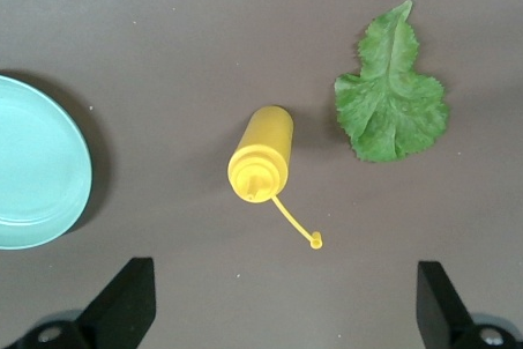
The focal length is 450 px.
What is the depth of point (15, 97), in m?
0.461
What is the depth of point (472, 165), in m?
0.503
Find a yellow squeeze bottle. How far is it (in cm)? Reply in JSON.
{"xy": [259, 164], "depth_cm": 34.2}
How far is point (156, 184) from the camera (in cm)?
50.2
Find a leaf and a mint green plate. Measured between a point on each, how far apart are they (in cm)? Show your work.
Leaf: at (391, 111), depth ≈ 47.5 cm
Mint green plate: at (17, 151), depth ≈ 48.2 cm
Offset across the image ≈ 40.7 cm
Depth offset = 48.2 - 47.5 = 0.7 cm
Distance = √(offset across the image² + depth offset²) = √(40.7² + 0.7²) = 40.7 cm
